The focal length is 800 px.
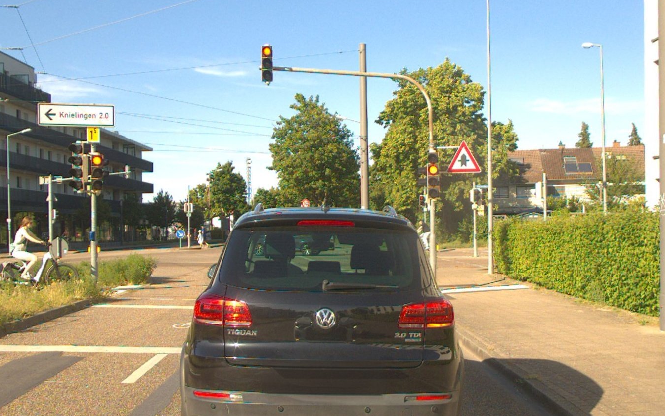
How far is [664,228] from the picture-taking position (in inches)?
439

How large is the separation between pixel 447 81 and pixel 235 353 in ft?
153

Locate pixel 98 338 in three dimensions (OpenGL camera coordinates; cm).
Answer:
(-329, -174, -1122)

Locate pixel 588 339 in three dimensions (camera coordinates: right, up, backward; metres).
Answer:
(3.30, -1.60, -10.22)

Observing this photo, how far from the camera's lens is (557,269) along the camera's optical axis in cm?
1723

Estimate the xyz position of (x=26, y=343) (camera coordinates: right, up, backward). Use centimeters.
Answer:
(-408, -171, -1064)

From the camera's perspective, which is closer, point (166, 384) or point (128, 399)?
point (128, 399)

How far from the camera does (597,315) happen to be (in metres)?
12.8

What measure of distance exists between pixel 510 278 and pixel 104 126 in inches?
438

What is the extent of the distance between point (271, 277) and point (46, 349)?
6379 mm

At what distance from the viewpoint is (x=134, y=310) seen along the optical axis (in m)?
14.8

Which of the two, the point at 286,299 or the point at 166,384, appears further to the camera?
the point at 166,384

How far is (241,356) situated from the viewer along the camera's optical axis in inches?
186

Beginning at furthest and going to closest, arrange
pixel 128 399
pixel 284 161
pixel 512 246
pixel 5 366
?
pixel 284 161
pixel 512 246
pixel 5 366
pixel 128 399

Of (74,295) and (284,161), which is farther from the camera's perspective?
(284,161)

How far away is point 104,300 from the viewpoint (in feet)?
54.3

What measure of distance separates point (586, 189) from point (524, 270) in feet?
145

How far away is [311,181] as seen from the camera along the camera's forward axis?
6945cm

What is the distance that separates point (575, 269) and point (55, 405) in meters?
11.8

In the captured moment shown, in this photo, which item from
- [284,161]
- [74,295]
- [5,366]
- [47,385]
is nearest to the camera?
[47,385]

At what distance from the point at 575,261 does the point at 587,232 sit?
39.2 inches

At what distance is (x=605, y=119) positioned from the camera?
31786mm

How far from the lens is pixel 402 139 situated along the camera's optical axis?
4881cm
